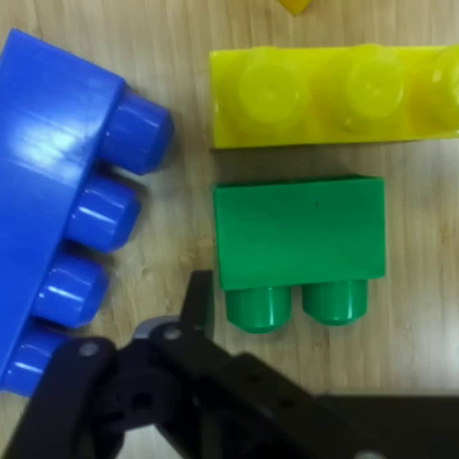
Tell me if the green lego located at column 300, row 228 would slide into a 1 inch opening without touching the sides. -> no
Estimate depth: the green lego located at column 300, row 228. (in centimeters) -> Somewhere near 16.4 centimeters.
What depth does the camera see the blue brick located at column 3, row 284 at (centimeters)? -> Looks like 16.1 centimeters.
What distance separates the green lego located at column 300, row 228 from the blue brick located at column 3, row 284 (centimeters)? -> ~10.4 centimeters
